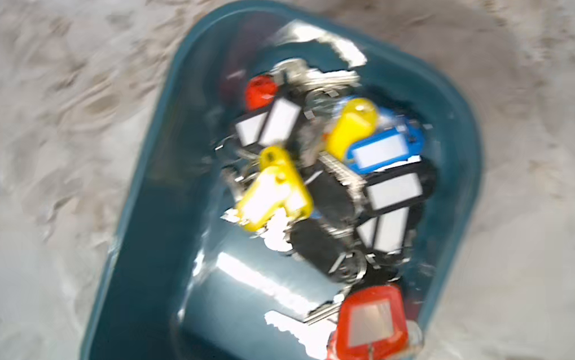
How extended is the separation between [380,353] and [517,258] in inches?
6.61

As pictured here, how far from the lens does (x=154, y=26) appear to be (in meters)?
0.284

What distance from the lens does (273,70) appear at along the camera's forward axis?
0.254 m

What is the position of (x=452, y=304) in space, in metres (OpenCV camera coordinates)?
(0.107, 0.076, 0.231)

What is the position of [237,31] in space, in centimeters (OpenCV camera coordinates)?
(-2.4, -7.3, 21.1)

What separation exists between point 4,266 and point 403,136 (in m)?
0.312

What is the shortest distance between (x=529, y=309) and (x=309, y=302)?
0.143 meters

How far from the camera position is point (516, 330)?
21.8 cm

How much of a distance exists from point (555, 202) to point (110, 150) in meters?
0.303

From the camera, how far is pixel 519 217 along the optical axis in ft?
0.696

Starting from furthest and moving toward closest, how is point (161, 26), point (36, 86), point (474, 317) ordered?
point (36, 86) > point (161, 26) > point (474, 317)

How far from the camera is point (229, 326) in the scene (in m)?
0.282

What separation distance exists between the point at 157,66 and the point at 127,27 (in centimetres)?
3.3

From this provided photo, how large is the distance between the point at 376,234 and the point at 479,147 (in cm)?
9.1

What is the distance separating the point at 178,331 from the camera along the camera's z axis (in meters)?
0.292

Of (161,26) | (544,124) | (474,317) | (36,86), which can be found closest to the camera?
(544,124)

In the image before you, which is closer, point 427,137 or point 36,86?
point 427,137

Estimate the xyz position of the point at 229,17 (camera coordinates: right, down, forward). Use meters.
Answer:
(-0.026, -0.074, 0.196)

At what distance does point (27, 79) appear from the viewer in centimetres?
32.1

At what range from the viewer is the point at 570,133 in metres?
0.198

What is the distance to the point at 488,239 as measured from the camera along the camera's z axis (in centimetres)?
22.0

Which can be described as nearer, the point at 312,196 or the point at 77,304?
the point at 312,196

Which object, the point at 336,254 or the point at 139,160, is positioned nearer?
the point at 139,160
